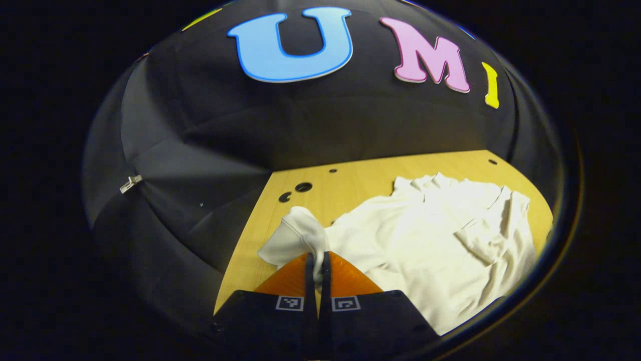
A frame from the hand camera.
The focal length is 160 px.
In this image, the depth of the spot at (285, 129) is roughly 45.4 cm.
Relative to the camera, the desk seen at (360, 175) sits at a depth of 50.7 cm.
Along the camera's viewing axis, the spot at (221, 103) is 34.7 cm out.
Looking through the camera, the spot at (223, 97) is about 33.4 cm away.
In this image, the depth of the spot at (290, 70) is roughly 30.7 cm.
From the viewpoint of this photo, the spot at (384, 107) is 40.3 cm away.
Measured point to point, the spot at (444, 127) and the desk seen at (360, 175) are 40.7 cm apart.
